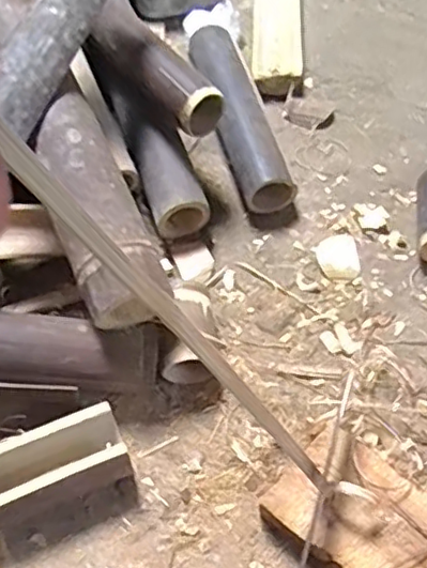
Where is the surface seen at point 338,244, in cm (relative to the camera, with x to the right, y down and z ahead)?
(15.1, -4.6, 80.3)

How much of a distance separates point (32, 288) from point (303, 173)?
0.365 metres

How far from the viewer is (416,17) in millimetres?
997

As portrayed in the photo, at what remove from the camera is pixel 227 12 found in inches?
38.28

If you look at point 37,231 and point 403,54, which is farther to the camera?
point 403,54

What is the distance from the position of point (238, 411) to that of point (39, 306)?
0.260 m

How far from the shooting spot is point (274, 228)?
2.717ft

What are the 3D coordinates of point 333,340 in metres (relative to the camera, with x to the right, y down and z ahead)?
(0.136, 0.065, 0.740)

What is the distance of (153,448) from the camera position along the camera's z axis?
2.250 feet

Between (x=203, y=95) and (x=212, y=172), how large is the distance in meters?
0.145

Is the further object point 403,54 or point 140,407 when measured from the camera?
point 403,54

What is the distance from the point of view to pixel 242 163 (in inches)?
31.97

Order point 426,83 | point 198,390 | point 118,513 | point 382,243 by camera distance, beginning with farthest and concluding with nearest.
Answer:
point 426,83
point 382,243
point 198,390
point 118,513

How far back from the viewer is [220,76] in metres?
0.874

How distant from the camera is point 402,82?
93.6 centimetres

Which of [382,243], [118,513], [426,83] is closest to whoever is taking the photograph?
[118,513]

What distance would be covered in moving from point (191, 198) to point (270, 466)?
0.315 metres

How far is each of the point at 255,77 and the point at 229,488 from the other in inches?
21.16

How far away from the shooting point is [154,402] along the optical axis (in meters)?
0.711

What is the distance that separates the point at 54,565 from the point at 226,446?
0.684 ft

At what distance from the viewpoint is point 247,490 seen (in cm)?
65.9

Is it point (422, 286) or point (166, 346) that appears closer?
point (166, 346)

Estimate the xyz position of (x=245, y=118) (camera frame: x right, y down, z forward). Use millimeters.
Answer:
(40, -195, 830)
